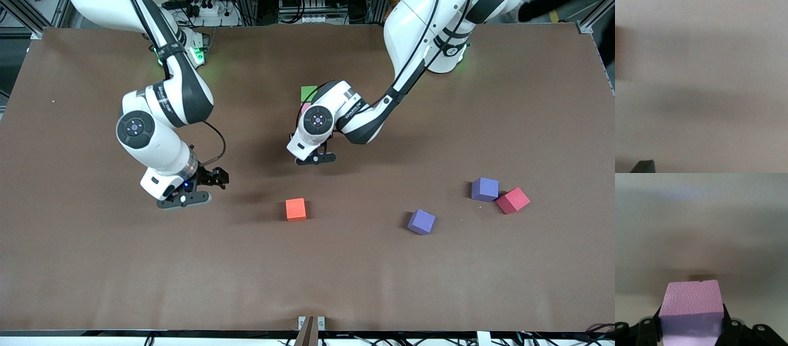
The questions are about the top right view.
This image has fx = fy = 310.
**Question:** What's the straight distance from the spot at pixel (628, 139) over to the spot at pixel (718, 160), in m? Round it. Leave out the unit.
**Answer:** 0.11

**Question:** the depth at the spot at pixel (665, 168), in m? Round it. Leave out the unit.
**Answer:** 0.40

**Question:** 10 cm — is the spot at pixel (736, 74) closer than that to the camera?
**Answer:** no

